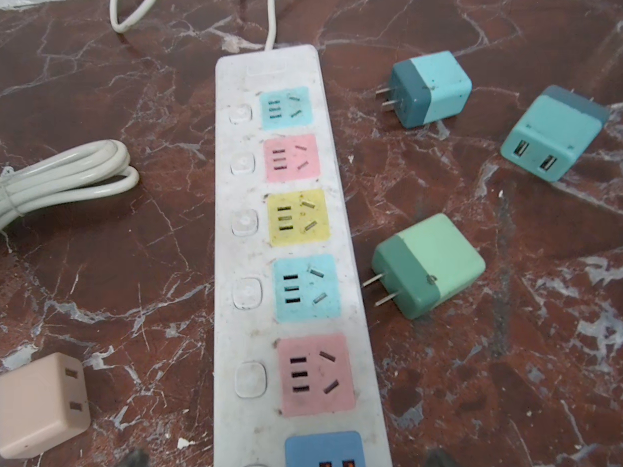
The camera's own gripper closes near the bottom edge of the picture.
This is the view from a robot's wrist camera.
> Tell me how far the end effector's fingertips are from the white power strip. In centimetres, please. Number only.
9.6
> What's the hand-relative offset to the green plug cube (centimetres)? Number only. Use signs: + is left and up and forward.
(-8.1, +0.8, +10.2)
